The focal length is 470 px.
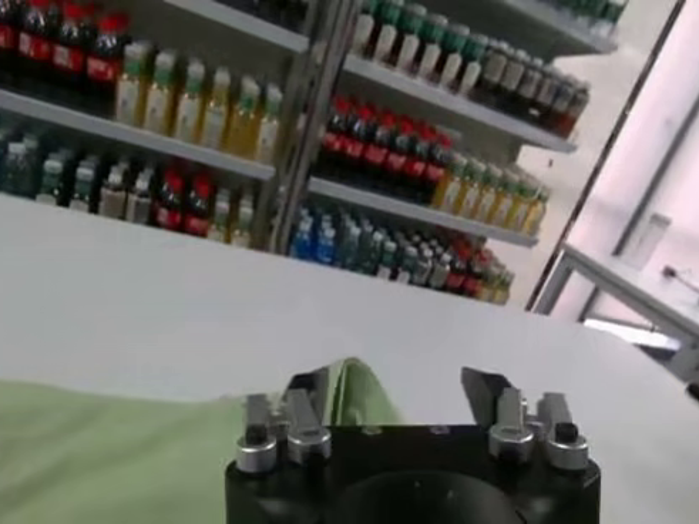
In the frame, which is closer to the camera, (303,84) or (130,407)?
(130,407)

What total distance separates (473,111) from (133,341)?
1.319 metres

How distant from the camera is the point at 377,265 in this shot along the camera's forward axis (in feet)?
5.133

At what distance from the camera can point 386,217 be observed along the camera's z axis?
5.703 feet

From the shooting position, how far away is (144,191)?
4.277 ft

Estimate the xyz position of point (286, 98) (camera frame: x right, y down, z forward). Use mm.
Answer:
(-173, -454, 1317)

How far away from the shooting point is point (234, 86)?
1335 mm

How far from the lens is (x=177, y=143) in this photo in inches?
49.22

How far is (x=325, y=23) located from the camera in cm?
118.1

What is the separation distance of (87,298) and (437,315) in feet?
1.352

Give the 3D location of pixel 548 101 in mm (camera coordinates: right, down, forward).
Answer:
(653, -523, 1498)

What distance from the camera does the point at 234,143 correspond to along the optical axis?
4.332 feet

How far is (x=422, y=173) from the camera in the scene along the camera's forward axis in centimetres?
148.1

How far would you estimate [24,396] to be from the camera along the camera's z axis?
0.963 feet

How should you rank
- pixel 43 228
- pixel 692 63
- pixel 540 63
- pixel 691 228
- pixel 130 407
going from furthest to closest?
pixel 691 228 > pixel 692 63 > pixel 540 63 > pixel 43 228 > pixel 130 407

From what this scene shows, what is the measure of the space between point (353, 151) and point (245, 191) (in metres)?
0.383

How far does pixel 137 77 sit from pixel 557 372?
1165 millimetres

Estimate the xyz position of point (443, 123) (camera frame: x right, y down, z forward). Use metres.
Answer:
(0.345, -0.506, 1.697)

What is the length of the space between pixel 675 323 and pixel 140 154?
5.123 feet

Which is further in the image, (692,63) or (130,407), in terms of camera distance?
(692,63)

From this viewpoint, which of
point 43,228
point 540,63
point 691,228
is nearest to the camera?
point 43,228

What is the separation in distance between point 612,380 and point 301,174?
91.9 centimetres
